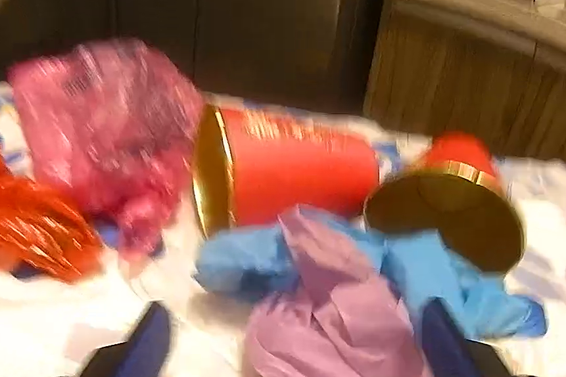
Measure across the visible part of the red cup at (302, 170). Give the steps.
Real size: about 9.8 cm
Edges: (193, 170), (378, 170)
Apparent size = 378 - 193 = 185 px
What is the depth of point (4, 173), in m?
0.165
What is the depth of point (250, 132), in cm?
18.2
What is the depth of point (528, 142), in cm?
69.1
